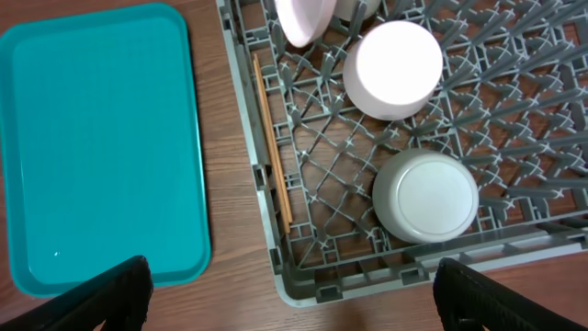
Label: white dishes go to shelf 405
> Please tell me the depth of the grey bowl at (427, 195) as seen from the camera. Report lengths in inches.
13.0 inches
> Tell me how far into the scene the white bowl at (397, 69) sits, measured from the camera. Report lengths in inches.
13.4 inches
> depth of the grey dish rack at (303, 277)
Report lengths in inches.
15.3 inches
> Estimate the distance that separates the grey bowl at (427, 195) and the grey dish rack at (303, 277). Report lengths in inches.
7.3 inches
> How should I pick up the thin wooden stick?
Pinch it gently near the middle and lift it straight up so it clears the side of the rack.
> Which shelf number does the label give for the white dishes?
Shelf 405
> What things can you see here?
Teal tray, grey rack, white dishes, thin wooden stick, gripper fingers
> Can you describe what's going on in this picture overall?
A grey rack with a lattice bottom and rows of prongs sits on a wooden surface, holding some round white dishes and a thin wooden stick. To its left lies a flat teal tray with nothing on it. Two dark gripper fingers poke in from the bottom edge.
